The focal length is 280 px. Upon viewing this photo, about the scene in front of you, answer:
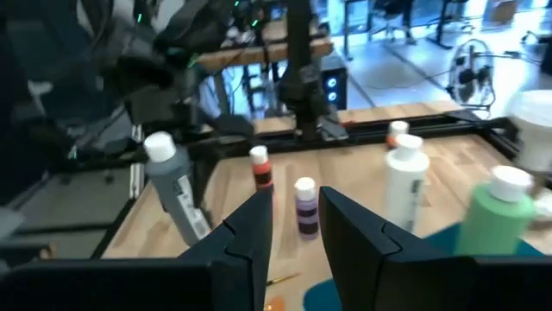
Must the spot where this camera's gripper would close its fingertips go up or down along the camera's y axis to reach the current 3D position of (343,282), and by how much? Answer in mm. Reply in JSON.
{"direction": "down", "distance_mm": 19}

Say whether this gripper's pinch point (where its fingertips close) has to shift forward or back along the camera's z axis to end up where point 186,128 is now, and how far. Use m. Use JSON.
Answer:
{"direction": "forward", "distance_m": 0.227}

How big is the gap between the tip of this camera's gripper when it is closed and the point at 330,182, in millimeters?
437

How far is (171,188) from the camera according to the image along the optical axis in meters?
0.325

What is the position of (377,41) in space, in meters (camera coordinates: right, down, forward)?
(1.676, -1.815, 4.546)

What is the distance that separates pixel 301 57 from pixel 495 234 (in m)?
0.418

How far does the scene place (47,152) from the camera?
2.115 ft

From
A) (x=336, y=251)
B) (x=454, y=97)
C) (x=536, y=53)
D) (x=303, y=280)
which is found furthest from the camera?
(x=536, y=53)

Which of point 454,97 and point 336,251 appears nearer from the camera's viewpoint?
point 336,251

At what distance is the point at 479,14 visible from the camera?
162.02 inches

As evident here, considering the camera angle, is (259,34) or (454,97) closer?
(259,34)

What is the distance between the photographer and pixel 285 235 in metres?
0.441

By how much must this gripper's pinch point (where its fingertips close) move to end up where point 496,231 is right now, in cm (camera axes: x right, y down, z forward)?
(20.3, 5.7, 15.7)

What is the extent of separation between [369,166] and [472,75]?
2134mm

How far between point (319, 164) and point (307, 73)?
0.609ft

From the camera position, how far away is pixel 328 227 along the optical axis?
0.304 ft

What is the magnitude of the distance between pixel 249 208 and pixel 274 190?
0.455 metres

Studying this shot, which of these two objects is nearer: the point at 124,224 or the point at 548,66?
the point at 124,224

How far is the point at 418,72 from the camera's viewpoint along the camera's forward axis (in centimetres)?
315.4

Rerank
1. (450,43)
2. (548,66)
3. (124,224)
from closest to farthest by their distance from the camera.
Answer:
1. (124,224)
2. (548,66)
3. (450,43)

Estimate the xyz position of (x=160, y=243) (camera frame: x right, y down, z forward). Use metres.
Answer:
(-0.187, 0.149, 0.459)

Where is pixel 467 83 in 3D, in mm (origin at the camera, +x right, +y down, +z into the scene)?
(1456, -522, 2098)

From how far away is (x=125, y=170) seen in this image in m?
0.675

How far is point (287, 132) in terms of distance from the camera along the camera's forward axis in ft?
2.218

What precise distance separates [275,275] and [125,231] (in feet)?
0.938

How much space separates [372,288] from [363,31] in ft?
16.342

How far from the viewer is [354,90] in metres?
2.969
